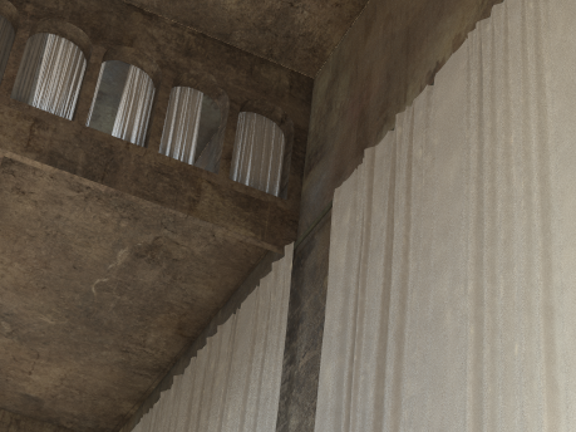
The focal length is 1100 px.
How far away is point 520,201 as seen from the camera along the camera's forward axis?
26.1 feet

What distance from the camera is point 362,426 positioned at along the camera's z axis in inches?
357

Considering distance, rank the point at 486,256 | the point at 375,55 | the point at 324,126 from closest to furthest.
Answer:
1. the point at 486,256
2. the point at 375,55
3. the point at 324,126

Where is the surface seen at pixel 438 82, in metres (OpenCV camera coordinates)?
(1.33, -1.17, 10.10)

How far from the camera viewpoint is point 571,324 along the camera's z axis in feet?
22.2

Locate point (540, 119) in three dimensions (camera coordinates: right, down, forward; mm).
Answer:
(1792, -670, 8097)

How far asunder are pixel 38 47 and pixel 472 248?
22.6 ft

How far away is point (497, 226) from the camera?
26.9 feet

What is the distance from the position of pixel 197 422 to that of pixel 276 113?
396cm

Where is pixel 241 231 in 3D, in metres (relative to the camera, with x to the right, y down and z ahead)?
(-0.53, 0.18, 12.55)

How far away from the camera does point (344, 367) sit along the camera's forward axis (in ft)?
32.5

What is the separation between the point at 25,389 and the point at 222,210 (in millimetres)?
6431

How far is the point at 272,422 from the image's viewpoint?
36.4ft

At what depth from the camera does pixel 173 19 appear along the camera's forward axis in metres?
13.8

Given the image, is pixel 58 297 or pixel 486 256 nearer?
pixel 486 256

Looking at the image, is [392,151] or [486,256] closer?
[486,256]

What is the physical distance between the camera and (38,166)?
11890 mm

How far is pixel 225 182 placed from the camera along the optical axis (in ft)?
42.1

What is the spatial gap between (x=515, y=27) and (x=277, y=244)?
4491 millimetres

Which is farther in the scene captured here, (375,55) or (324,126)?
(324,126)

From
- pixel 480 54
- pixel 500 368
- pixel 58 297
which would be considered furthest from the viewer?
pixel 58 297

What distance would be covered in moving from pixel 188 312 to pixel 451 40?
598cm

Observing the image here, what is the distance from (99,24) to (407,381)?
6.70 meters
